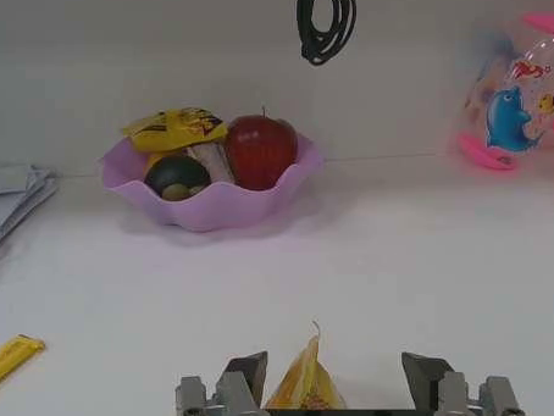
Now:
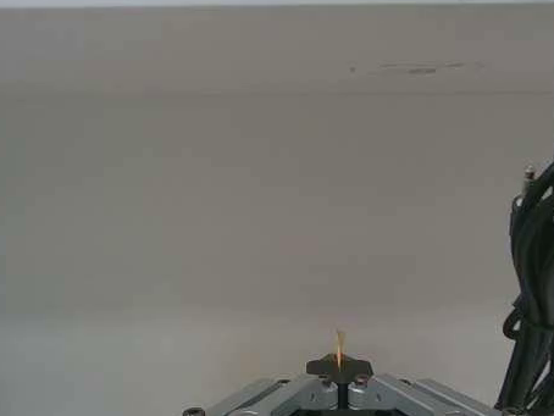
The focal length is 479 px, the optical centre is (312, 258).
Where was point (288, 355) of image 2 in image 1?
[189, 84]
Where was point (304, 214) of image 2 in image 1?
out of view
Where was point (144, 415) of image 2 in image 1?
[77, 139]
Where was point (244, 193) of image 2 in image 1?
out of view
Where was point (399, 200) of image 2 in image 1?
out of view
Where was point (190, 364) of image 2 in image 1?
[110, 93]
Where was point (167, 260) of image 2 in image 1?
out of view
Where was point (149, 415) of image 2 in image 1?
[81, 139]
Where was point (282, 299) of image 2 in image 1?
[179, 34]
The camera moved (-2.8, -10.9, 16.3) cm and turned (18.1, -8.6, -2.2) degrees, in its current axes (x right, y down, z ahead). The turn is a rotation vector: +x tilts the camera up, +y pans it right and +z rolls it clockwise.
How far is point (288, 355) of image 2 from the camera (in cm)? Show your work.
Match in image 1: (189, 84)
Lens distortion: small
Corrected for the turn = (189, 84) rotated by (-18.1, 8.6, 2.2) degrees = (272, 242)
Parallax in y = 242 - 355 = -113 px
Pixels from centre = 242 - 258 = -16 px
Depth = (focal length * move down - pixels from centre * move ahead) / parallax = (479 * (-10.9) - (-16) * 16.3) / (-113) = (-5221.1 - (-260.8)) / (-113) = -4960.3 / (-113) = 43.9 cm
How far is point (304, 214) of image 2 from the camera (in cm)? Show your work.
Match in image 1: out of view, so can't triangulate
Depth ~ 40.2 cm
